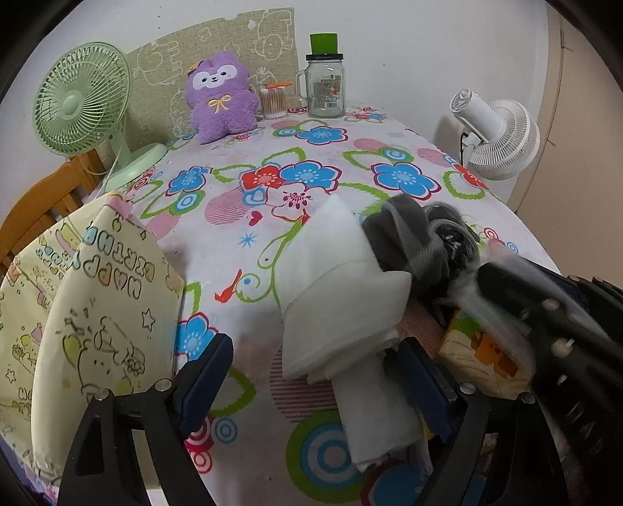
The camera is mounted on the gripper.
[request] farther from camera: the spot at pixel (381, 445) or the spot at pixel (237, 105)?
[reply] The spot at pixel (237, 105)
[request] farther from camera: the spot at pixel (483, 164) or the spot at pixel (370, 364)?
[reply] The spot at pixel (483, 164)
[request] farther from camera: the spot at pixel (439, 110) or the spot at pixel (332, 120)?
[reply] The spot at pixel (439, 110)
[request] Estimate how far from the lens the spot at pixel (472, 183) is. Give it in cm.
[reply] About 24.8 centimetres
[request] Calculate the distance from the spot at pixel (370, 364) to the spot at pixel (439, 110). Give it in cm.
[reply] About 79.7 centimetres
